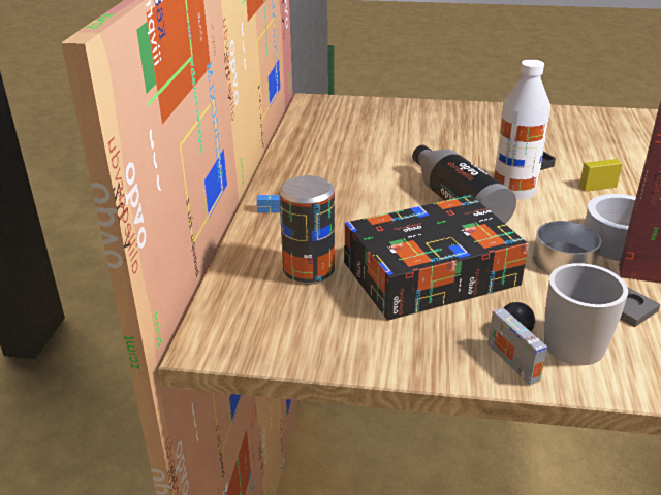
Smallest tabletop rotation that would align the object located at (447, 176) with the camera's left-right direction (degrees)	65
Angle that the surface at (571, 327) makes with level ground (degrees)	86
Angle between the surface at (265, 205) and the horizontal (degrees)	89
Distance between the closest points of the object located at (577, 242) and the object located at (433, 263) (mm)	42
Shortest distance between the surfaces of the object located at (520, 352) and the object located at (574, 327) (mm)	33
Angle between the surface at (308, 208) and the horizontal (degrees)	89
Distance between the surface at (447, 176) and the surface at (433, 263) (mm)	238
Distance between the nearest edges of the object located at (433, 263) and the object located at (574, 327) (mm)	79
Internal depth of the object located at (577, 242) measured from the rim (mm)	32
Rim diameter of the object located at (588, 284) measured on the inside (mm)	69
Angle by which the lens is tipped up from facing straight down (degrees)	57
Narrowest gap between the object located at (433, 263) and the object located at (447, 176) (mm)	5
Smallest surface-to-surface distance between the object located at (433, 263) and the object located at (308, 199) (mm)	15
